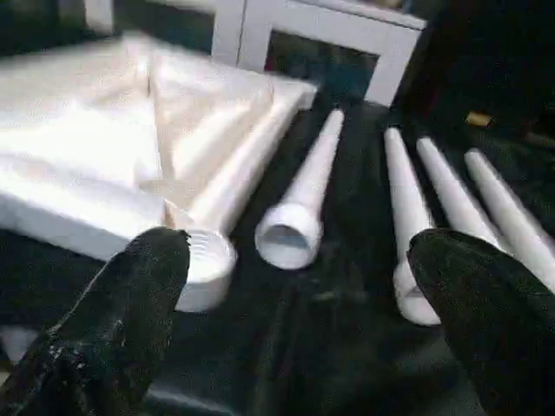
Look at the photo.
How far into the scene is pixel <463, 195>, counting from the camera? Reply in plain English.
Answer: About 0.420 m from the camera.
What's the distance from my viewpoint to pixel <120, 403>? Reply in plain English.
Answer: Close to 0.062 m.
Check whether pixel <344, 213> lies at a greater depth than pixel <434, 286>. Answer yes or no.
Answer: yes
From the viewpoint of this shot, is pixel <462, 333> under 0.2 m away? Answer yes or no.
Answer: yes
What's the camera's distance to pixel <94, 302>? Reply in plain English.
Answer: Roughly 0.064 m from the viewpoint.
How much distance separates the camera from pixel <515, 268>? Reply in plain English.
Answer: 0.075 m.
